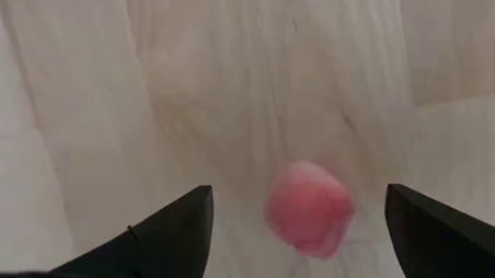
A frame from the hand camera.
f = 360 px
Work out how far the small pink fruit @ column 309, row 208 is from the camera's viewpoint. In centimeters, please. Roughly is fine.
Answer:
In camera coordinates, the small pink fruit @ column 309, row 208 has a depth of 11 cm.
